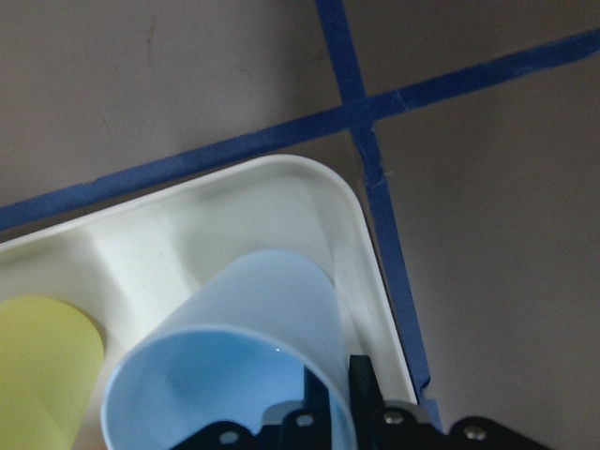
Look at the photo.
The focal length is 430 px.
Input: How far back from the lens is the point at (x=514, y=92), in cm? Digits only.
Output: 18
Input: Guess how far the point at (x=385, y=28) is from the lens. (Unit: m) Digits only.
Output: 0.17
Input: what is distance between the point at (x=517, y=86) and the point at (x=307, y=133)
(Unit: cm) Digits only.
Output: 9
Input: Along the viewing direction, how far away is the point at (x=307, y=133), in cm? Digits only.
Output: 18
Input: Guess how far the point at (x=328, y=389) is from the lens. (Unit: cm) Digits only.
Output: 13
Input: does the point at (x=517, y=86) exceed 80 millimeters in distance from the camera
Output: yep
